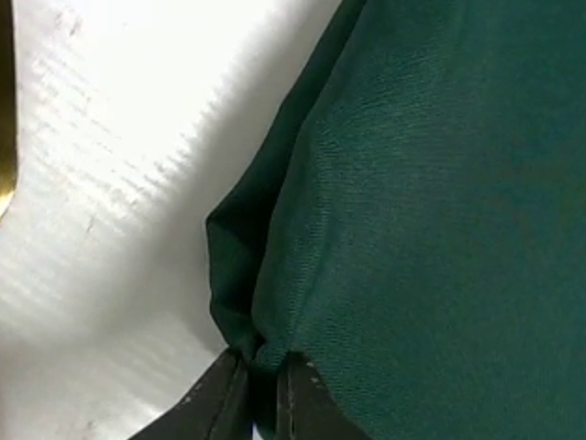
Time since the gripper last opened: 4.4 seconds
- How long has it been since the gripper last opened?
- 4.4 seconds
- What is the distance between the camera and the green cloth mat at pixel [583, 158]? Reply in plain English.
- The camera is 0.222 meters from the green cloth mat at pixel [583, 158].
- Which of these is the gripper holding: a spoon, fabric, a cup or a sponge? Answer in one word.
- Fabric
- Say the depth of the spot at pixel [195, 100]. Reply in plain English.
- Approximately 0.154 meters.
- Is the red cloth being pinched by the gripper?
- No, the cloth is green.
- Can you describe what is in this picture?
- A dark gripper at the bottom pinches the edge of a piece of dark green fabric lying on a pale surface, with part of a shiny gold-coloured object at the left edge.
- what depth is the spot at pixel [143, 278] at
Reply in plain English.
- Close to 0.152 meters.
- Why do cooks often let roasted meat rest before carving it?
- Resting helps the meat keep more of its juices when it is cut.
